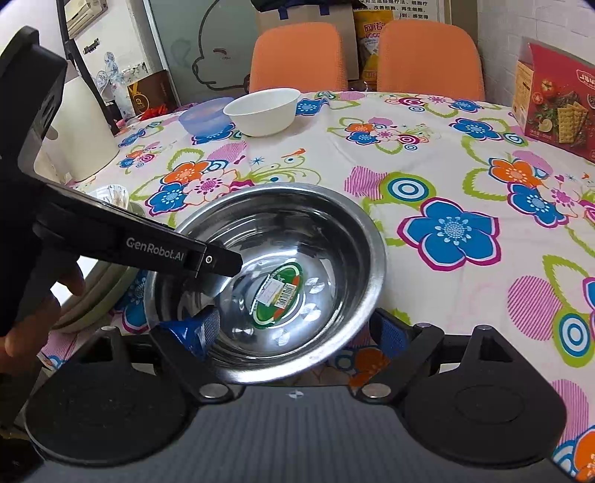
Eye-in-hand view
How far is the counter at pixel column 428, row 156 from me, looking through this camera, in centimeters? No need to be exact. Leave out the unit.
29
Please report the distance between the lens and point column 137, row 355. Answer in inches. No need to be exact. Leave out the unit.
3
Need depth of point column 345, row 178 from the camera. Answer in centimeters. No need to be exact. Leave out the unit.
28
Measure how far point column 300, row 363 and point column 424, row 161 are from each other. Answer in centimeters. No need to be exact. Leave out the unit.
27
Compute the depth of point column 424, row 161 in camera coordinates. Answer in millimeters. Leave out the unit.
282
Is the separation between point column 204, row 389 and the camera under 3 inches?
Yes
